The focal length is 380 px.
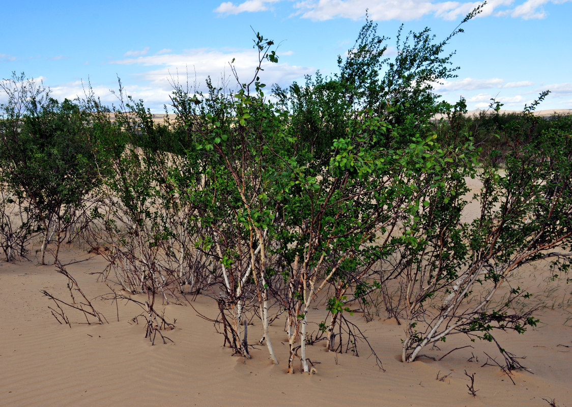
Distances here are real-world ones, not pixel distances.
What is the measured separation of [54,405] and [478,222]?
5.60m

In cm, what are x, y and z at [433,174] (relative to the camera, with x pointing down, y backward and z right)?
(-32, -430, 166)

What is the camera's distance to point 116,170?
7.51 meters

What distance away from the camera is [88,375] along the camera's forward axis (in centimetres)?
404

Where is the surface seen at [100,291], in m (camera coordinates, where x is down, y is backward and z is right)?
(1.62, -7.08, -3.43)

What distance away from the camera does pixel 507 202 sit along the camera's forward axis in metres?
4.85

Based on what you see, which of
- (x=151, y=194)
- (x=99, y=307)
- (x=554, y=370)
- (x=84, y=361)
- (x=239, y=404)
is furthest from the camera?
(x=151, y=194)

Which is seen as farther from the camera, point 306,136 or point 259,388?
point 306,136

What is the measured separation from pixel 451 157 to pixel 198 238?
5286mm

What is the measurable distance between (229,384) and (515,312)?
596cm

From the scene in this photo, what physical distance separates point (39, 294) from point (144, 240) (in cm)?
241

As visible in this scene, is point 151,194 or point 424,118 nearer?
point 424,118

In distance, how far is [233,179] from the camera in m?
4.44

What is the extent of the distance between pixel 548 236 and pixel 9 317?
293 inches

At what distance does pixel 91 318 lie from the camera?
5.68 metres

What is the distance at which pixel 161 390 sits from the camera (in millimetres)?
3793

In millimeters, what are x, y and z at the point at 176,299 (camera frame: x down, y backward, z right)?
(1748, -6977, -1998)

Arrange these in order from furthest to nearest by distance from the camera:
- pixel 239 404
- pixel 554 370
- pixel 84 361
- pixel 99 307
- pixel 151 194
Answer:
pixel 151 194 → pixel 99 307 → pixel 554 370 → pixel 84 361 → pixel 239 404

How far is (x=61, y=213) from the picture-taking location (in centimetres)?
1329

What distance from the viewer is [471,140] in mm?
3693

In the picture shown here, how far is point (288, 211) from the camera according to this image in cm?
422

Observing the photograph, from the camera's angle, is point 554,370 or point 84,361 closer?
point 84,361

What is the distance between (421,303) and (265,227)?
10.8 feet
